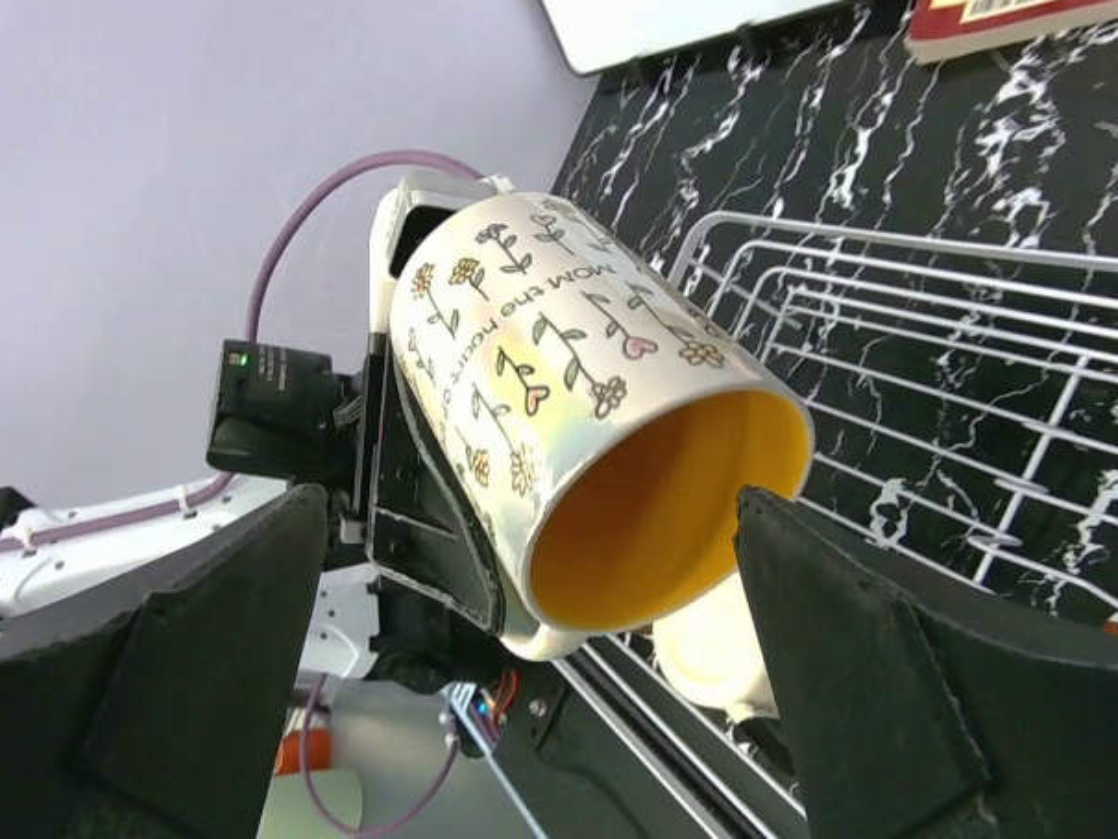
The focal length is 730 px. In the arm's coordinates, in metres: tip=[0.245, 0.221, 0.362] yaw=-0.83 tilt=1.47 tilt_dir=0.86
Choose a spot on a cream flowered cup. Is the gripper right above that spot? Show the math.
Cream flowered cup: pixel (603, 422)
Spot straight below the gripper: (1086, 684)
Error right in the image ≈ 0.010 m, ignoring height (the point only appears left of the landing spot because of the viewpoint)
Error up in the image ≈ 0.019 m
Image right, in the arm's axes = (cos(yaw), sin(yaw)) = (cos(-0.83), sin(-0.83)) = (0.675, -0.738)
Image up, in the arm's axes = (-sin(yaw), cos(yaw)) = (0.738, 0.675)
Move = error right × image right + error up × image up = 0.010 × (0.675, -0.738) + 0.019 × (0.738, 0.675) = (0.021, 0.005) m
Target = tip + move = (0.245, 0.221) + (0.021, 0.005) = (0.266, 0.226) m
Distance to move = √(0.021² + 0.005²) = 0.022 m
Lined up (within 0.02 m)? 0.022 ≥ 0.02, so no
